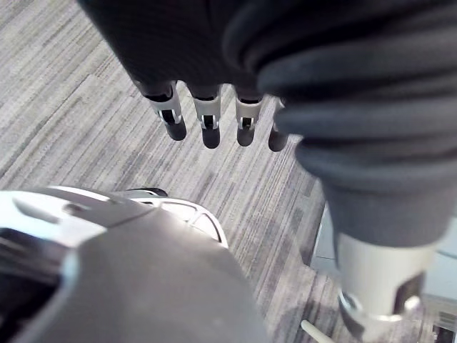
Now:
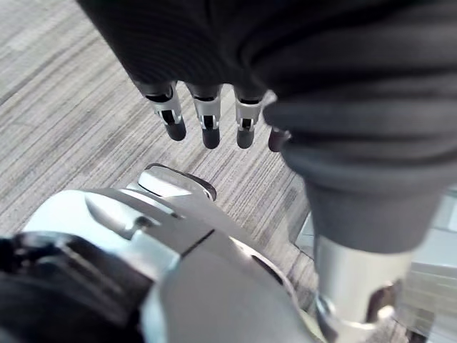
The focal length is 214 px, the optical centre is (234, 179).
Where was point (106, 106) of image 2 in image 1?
[96, 166]
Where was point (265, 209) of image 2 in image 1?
[274, 235]
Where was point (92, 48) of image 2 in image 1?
[71, 109]
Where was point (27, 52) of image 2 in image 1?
[5, 127]
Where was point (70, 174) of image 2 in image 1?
hidden
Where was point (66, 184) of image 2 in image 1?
hidden
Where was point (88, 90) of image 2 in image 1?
[75, 153]
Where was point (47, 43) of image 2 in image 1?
[24, 113]
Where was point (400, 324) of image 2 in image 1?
[425, 322]
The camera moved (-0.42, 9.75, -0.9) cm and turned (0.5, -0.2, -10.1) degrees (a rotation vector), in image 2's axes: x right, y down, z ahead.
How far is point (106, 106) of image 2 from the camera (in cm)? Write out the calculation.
Match in image 1: (96, 166)
Lens distortion: small
Corrected for the turn = (96, 166) rotated by (-0.5, 0.2, 10.1) degrees = (101, 144)
Parallax in y = 144 - 106 = 38 px
Pixels from centre = 144 - 179 = -35 px
Depth = (focal length × move down - pixels from centre × move ahead) / parallax = (214 × 9.75 - (-35) × (-0.9)) / 38 = (2086.5 - 31.5) / 38 = 2055 / 38 = 54.1 cm
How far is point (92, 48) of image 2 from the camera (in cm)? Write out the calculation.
Match in image 1: (71, 109)
Lens distortion: small
Corrected for the turn = (71, 109) rotated by (-0.5, 0.2, 10.1) degrees = (87, 84)
Parallax in y = 84 - 48 = 36 px
Pixels from centre = 84 - 179 = -95 px
Depth = (focal length × move down - pixels from centre × move ahead) / parallax = (214 × 9.75 - (-95) × (-0.9)) / 36 = (2086.5 - 85.5) / 36 = 2001 / 36 = 55.6 cm
